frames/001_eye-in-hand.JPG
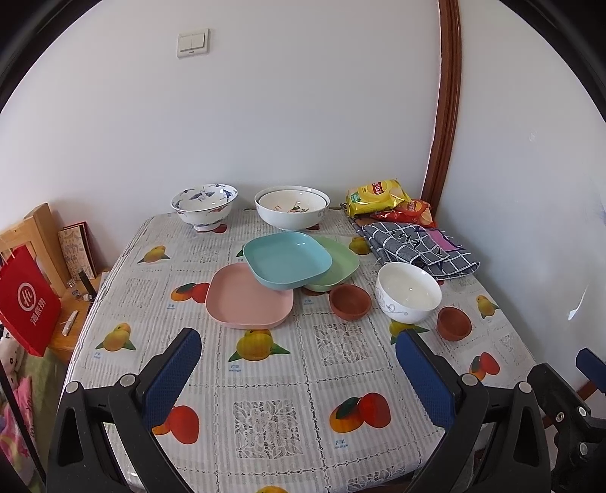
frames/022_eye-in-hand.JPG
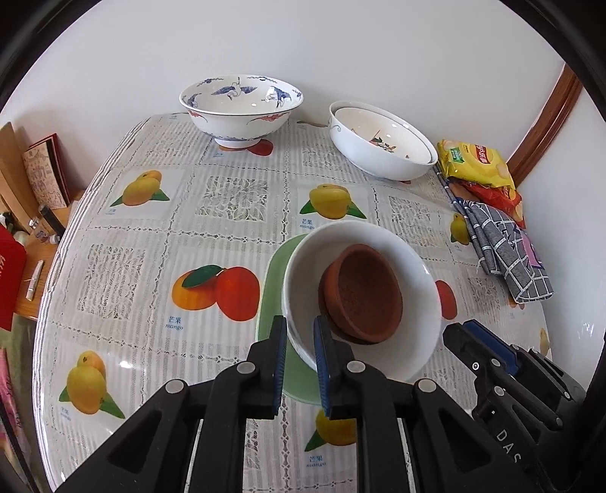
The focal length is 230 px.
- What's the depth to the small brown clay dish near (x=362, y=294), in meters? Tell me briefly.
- Depth: 0.162 m.
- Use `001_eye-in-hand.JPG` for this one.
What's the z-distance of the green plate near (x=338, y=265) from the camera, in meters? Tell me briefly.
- Approximately 0.480 m.
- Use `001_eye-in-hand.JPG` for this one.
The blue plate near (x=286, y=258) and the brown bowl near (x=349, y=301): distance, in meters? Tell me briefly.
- My estimate is 0.141 m.
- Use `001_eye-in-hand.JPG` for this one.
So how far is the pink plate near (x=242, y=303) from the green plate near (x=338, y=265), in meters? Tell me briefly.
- Roughly 0.211 m in a straight line.
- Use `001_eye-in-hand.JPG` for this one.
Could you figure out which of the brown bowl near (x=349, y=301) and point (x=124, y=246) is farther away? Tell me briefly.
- Point (x=124, y=246) lies farther out.
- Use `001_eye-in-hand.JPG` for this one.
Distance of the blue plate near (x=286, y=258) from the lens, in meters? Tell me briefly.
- That's 0.441 m.
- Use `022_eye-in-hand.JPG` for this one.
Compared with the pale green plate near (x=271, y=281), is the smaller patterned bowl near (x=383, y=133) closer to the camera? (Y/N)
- N.
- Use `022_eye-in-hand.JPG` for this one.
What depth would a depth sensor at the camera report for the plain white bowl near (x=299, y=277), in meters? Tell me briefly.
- Maybe 0.154 m.
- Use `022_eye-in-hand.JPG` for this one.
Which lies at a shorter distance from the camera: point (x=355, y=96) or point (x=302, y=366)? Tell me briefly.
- Pretty sure it's point (x=302, y=366).
